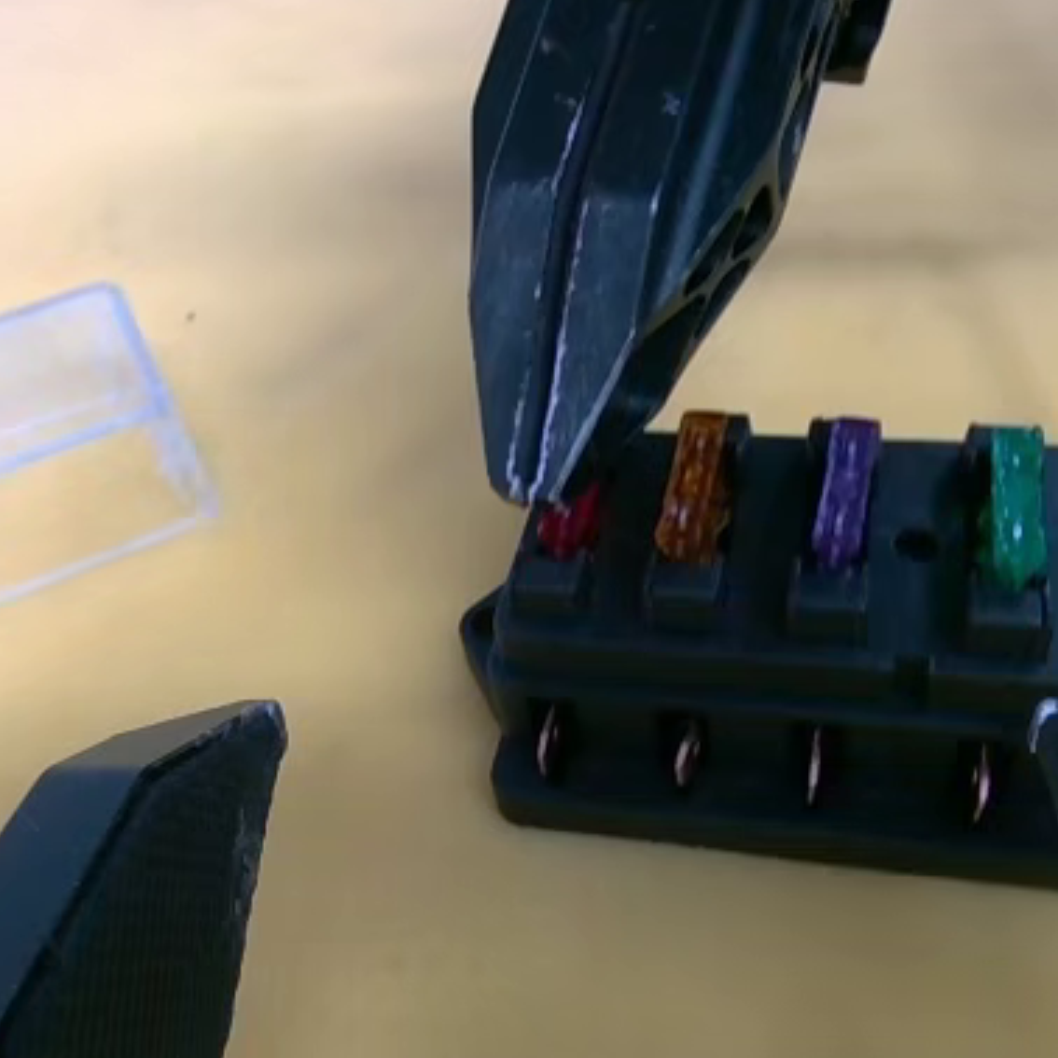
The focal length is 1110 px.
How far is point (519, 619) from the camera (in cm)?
12.6
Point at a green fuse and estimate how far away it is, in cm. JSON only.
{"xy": [1011, 527], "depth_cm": 12.0}
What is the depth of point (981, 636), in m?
0.117
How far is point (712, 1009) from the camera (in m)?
0.120
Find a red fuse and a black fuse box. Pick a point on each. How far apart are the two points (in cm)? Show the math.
Red fuse: at (695, 510), depth ≈ 12.5 cm
Black fuse box: at (751, 701), depth ≈ 12.5 cm
Difference across the image ≈ 2.2 cm
Depth difference = 12.5 - 12.5 = 0.0 cm
Distance = sqrt(difference across the image^2 + depth difference^2) = sqrt(2.2^2 + 0.0^2) = 2.2 cm
